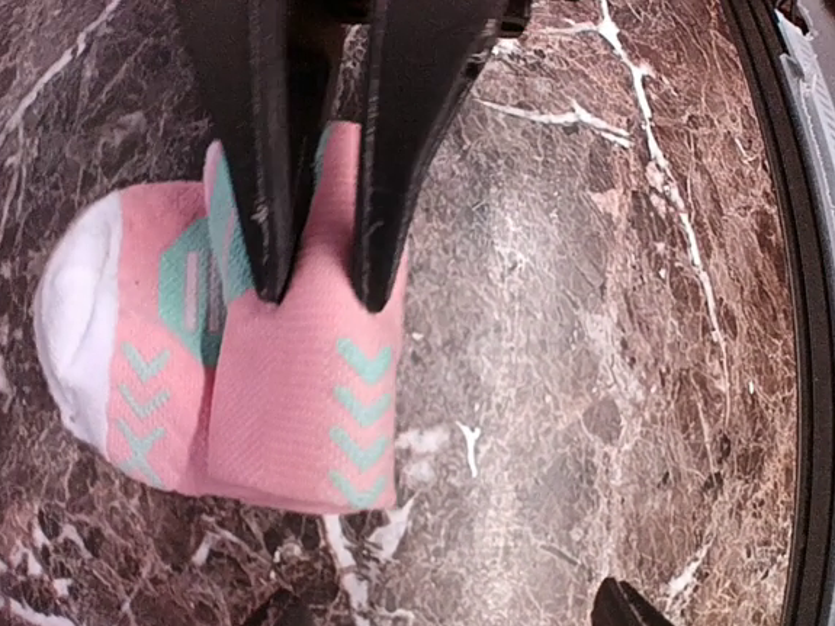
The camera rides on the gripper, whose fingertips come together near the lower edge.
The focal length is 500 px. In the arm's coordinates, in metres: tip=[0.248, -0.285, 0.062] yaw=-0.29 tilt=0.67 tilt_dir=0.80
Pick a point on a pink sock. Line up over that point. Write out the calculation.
Pink sock: at (302, 398)
Going straight down, the gripper lands at: (396, 558)
Offset right in the image ≈ -0.029 m
Offset up in the image ≈ 0.045 m
Image right, in the arm's axes = (cos(yaw), sin(yaw)) = (cos(-0.29), sin(-0.29)) = (0.958, -0.286)
Image up, in the arm's axes = (-sin(yaw), cos(yaw)) = (0.286, 0.958)
Move = offset right · image right + offset up · image up = -0.029 · (0.958, -0.286) + 0.045 · (0.286, 0.958) = (-0.015, 0.051) m
Target = tip + move = (0.248, -0.285) + (-0.015, 0.051) = (0.233, -0.234) m
Distance to move = √((-0.015)² + 0.051²) = 0.053 m
Lined up already (within 0.02 m)? 0.053 ≥ 0.02, so no
